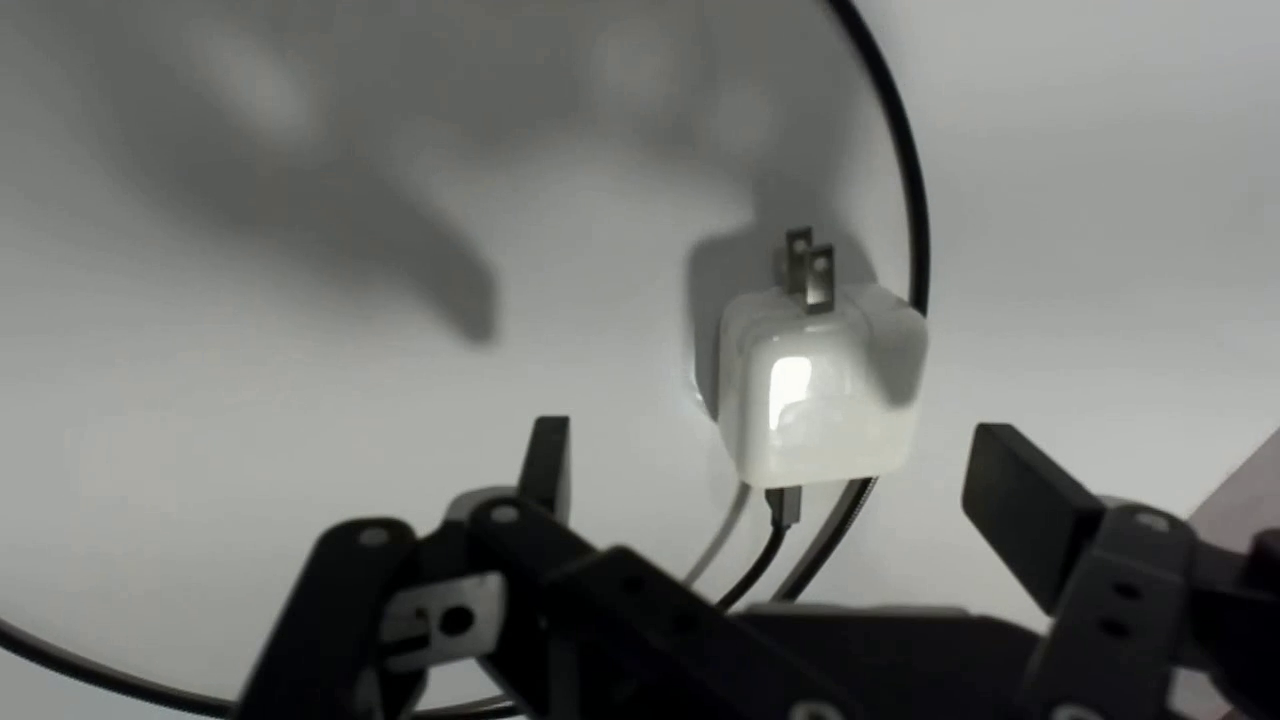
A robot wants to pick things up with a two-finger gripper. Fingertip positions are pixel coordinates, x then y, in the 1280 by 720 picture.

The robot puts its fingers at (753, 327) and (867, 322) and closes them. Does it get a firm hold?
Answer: No

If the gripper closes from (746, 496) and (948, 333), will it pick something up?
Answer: No

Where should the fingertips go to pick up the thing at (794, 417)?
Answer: [[643, 402], [956, 348]]

